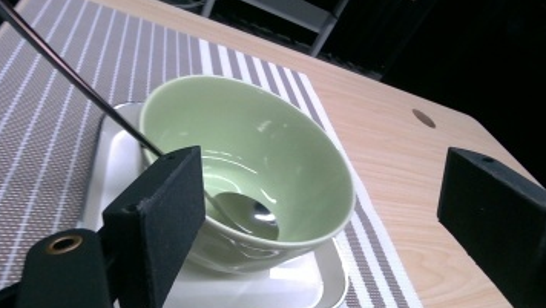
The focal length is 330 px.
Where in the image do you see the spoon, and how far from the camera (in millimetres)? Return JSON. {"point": [244, 212], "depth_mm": 198}
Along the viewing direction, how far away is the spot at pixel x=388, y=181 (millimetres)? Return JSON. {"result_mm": 355}
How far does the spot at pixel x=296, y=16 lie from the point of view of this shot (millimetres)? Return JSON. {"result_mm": 2048}
